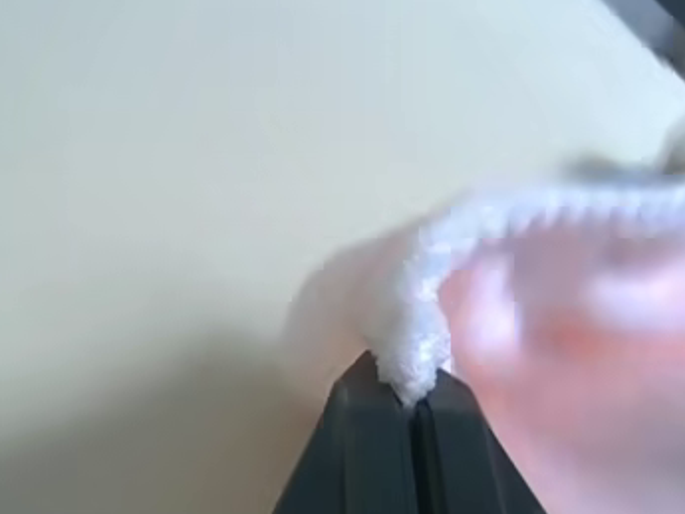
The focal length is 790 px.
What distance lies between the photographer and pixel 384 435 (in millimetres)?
100

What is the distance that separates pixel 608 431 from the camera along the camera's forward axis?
0.647 feet

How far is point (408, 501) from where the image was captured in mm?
89

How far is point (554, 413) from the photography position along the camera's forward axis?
19.8 centimetres

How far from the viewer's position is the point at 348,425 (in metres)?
0.10

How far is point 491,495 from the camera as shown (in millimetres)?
91
